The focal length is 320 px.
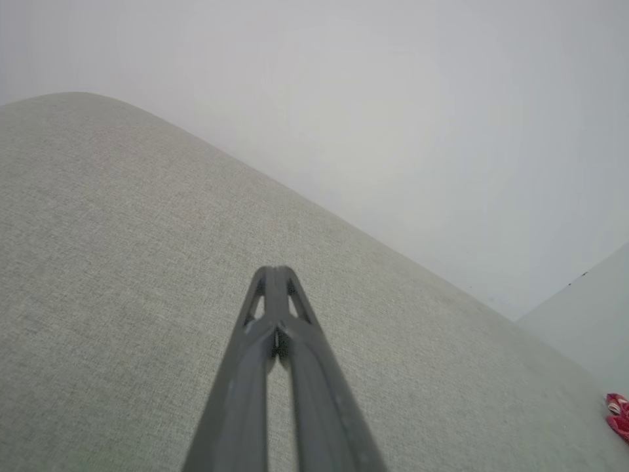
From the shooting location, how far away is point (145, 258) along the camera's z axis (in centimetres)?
22.4

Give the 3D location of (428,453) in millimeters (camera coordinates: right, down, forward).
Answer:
(83, 159, 247)

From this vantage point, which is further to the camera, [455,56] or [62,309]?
[455,56]

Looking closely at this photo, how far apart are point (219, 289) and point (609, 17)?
0.66 metres

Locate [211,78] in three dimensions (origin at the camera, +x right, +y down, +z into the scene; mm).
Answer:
(-186, -284, 553)

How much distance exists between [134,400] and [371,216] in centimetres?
60.1

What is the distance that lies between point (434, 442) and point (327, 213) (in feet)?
0.94

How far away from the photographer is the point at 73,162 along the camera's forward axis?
0.866ft

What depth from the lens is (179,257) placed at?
24.2 cm

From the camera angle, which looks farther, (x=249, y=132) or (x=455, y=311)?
(x=249, y=132)

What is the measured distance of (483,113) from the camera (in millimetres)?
594

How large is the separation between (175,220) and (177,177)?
77 millimetres

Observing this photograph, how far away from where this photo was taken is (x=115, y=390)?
16.3cm

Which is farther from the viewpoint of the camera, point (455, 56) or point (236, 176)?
point (455, 56)

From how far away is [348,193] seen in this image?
0.68 metres

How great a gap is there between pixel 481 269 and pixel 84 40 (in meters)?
0.94

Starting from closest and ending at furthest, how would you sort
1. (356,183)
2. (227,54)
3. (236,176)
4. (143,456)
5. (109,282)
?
(143,456) < (109,282) < (236,176) < (227,54) < (356,183)

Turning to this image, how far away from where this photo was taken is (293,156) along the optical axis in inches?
24.89

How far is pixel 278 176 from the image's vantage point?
652mm

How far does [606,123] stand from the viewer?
597 millimetres

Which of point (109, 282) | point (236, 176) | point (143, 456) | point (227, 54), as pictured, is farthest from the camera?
point (227, 54)

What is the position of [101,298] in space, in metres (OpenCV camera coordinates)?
(-0.133, 0.040, 0.188)

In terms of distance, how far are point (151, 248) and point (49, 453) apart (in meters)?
0.14
